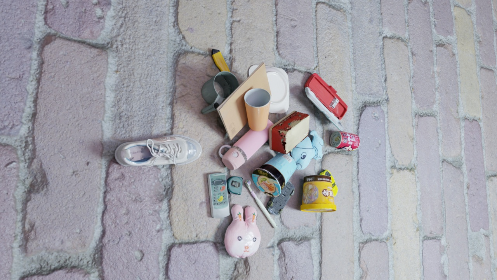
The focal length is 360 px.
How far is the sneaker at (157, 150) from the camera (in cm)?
97.5
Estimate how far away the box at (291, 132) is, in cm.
115.9
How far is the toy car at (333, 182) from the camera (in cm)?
128.7
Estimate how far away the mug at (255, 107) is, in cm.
107.7
